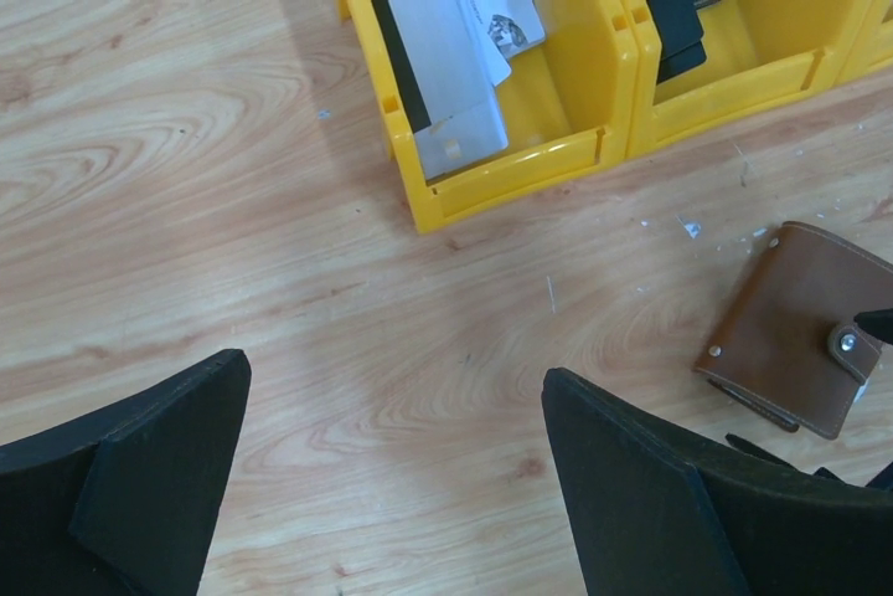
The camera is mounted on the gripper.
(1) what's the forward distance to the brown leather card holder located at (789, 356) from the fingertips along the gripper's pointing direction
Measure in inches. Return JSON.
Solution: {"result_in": 3.6}
